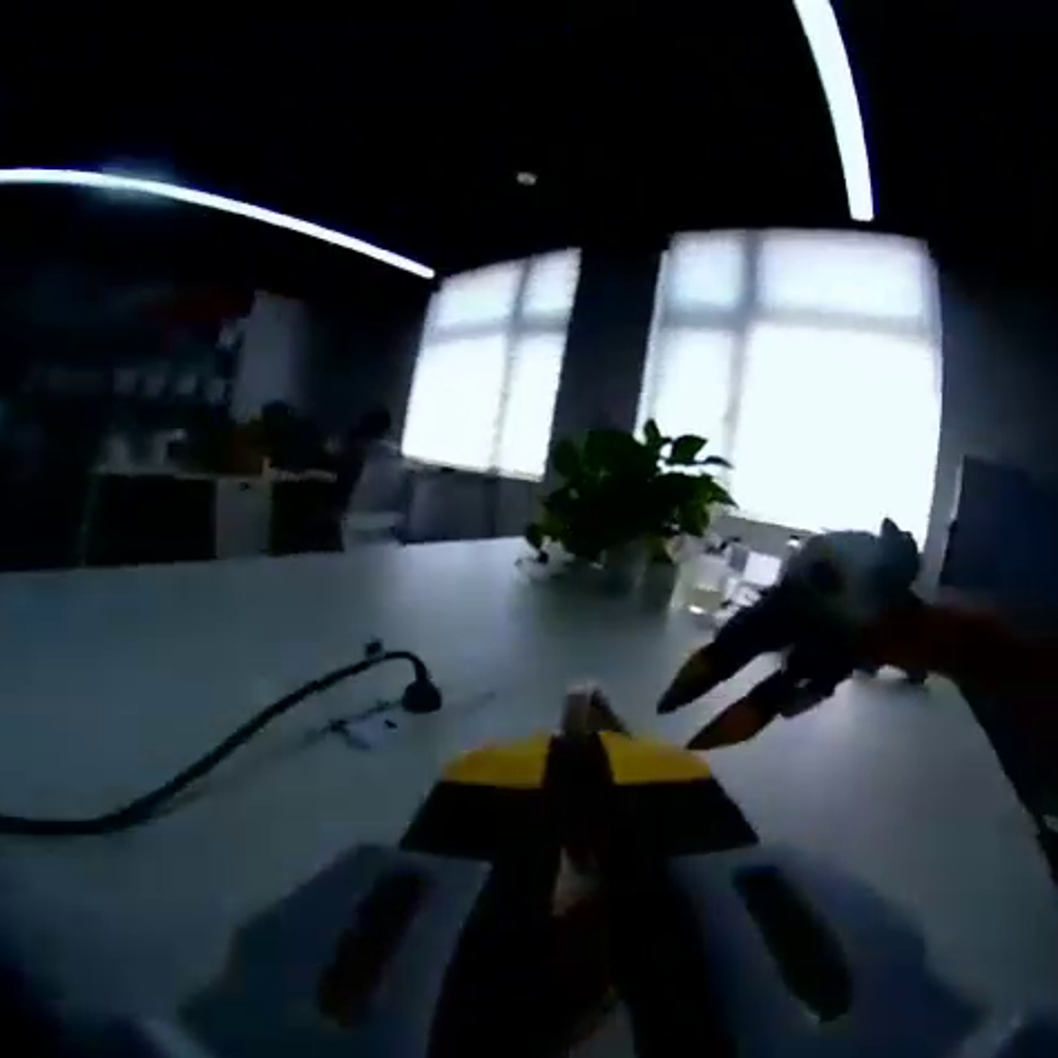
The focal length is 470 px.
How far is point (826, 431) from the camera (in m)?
2.193
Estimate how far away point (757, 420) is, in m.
2.406
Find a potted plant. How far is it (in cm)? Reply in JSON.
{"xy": [628, 492], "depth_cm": 94.2}
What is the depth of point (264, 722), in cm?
25.1
